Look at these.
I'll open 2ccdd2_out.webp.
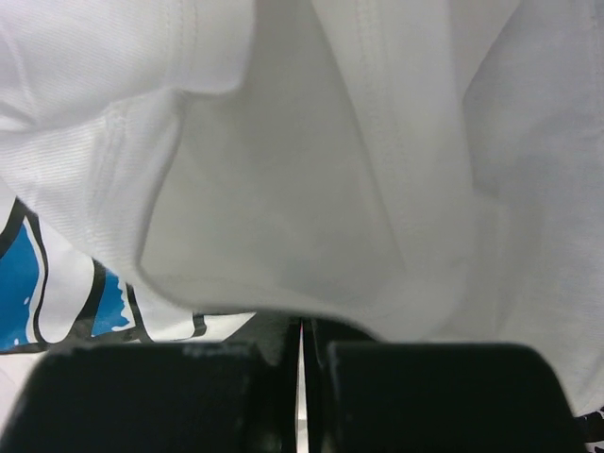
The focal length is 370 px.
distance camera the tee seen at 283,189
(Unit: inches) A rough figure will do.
About 5 in from the camera.
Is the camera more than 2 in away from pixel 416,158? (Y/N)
Y
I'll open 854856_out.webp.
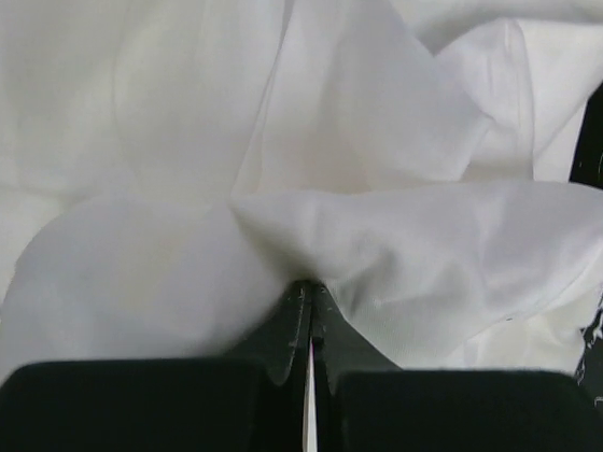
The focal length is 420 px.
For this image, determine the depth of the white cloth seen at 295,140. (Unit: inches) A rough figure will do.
Looks like 6 in.
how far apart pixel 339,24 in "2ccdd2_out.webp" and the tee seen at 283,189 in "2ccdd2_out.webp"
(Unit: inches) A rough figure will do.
My estimate is 2 in.
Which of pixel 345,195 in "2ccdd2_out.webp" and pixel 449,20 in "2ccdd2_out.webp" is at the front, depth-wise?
That would be pixel 449,20 in "2ccdd2_out.webp".
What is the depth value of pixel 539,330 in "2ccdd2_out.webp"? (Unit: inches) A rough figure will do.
5 in or so.
